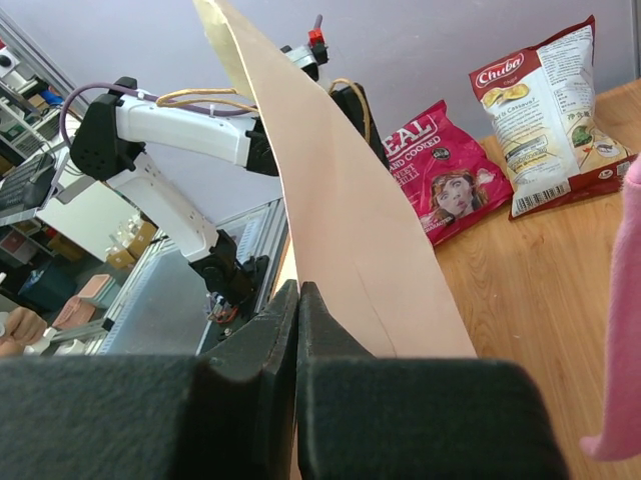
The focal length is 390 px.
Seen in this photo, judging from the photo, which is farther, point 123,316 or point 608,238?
point 123,316

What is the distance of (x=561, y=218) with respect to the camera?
52.9 cm

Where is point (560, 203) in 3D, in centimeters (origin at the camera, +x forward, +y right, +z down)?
(53.9, 33.9, -4.7)

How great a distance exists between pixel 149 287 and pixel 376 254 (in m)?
1.007

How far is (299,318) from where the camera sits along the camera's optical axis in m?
0.105

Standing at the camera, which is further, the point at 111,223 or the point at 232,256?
the point at 111,223

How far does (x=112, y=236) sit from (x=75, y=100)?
7.988 feet

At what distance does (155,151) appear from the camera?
968mm

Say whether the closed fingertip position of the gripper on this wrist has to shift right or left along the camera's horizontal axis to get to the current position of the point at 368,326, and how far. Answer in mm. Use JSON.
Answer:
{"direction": "right", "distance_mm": 28}

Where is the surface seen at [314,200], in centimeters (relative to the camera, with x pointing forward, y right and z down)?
(16.2, -0.1, -1.5)

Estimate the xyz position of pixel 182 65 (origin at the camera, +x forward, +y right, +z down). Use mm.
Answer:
(791, -276, -352)

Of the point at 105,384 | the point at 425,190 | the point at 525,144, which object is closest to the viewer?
the point at 105,384

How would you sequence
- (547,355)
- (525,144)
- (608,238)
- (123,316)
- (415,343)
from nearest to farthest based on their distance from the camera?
1. (415,343)
2. (547,355)
3. (608,238)
4. (525,144)
5. (123,316)

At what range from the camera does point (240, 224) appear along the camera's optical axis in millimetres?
1026

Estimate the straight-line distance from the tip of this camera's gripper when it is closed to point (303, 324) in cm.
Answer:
5.1

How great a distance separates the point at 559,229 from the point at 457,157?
0.198m

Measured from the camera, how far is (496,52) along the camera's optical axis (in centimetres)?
68.3

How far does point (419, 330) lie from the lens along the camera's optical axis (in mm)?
185

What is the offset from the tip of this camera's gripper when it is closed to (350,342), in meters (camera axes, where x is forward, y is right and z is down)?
(-0.063, 0.014, 0.004)

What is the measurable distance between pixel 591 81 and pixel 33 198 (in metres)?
0.992

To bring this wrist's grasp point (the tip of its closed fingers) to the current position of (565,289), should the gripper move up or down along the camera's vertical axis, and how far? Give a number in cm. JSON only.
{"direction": "down", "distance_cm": 4.3}

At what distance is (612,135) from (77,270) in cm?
460.7

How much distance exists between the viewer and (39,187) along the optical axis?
785 mm

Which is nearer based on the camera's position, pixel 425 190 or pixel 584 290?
pixel 584 290

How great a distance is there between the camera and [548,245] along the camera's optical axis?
51.3cm

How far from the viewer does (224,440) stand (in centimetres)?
4.3

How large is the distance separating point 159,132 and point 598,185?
0.590 m
